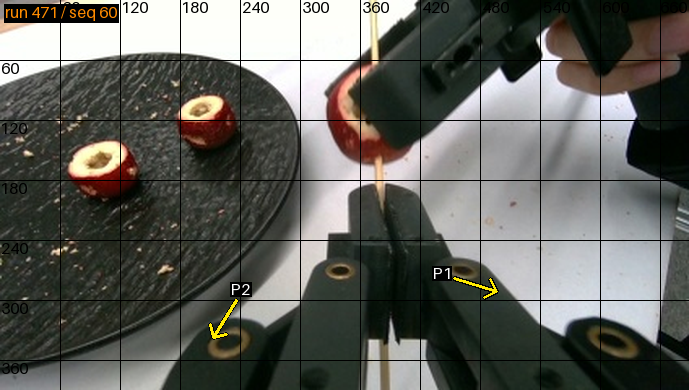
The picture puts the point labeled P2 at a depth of two inches.
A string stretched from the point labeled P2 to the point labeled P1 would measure two inches.
